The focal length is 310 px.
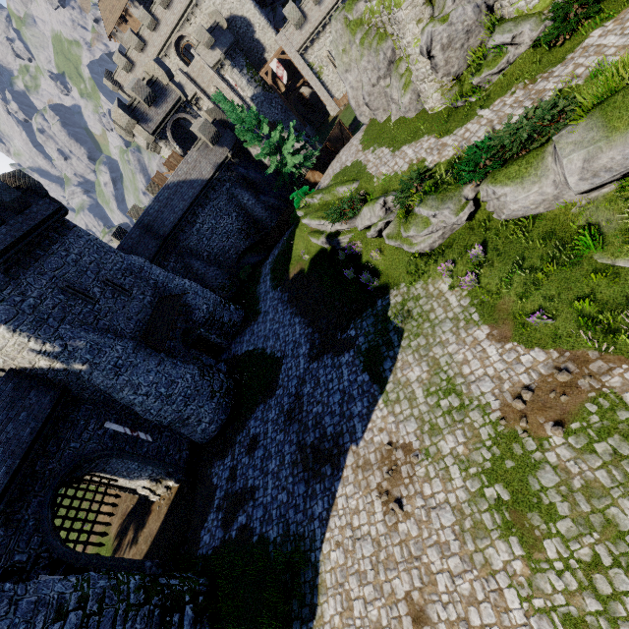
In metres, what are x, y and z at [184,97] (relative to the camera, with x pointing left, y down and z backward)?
(12.60, -20.96, -30.42)

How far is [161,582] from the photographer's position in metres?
13.1

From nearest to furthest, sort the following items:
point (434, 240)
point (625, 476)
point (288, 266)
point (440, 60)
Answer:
1. point (625, 476)
2. point (434, 240)
3. point (440, 60)
4. point (288, 266)

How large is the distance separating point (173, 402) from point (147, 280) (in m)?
9.90

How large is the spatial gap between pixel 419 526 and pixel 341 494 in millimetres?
3079

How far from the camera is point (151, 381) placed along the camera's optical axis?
18.1 m

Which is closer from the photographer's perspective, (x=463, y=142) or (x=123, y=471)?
(x=463, y=142)

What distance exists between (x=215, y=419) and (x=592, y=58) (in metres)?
23.4

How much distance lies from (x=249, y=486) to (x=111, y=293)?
48.6 feet

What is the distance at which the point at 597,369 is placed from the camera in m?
8.05

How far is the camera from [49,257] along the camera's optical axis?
730 inches

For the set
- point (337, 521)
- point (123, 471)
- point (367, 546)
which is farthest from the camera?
point (123, 471)

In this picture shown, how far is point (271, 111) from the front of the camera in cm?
4372

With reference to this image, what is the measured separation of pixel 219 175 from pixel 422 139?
68.3 feet

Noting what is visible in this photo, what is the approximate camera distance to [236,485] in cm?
1617

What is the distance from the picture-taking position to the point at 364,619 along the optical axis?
875cm

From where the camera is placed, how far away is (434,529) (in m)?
8.70

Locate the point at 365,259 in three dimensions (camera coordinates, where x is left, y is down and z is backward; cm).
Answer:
(-289, -311, -1794)

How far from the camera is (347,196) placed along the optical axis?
60.6ft

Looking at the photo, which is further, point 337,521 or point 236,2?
point 236,2

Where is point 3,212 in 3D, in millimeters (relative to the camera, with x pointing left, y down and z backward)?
(17324, -5665, -17516)

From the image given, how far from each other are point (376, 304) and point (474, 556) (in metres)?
10.2
